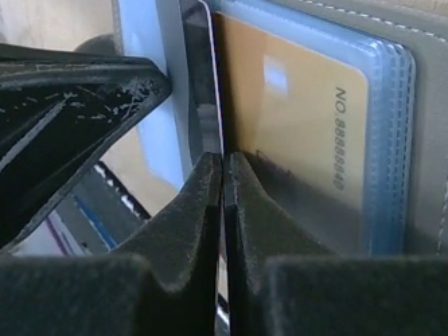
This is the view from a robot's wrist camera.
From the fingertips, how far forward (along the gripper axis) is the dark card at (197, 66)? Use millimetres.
It's 27 mm.
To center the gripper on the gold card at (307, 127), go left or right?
My answer: right.
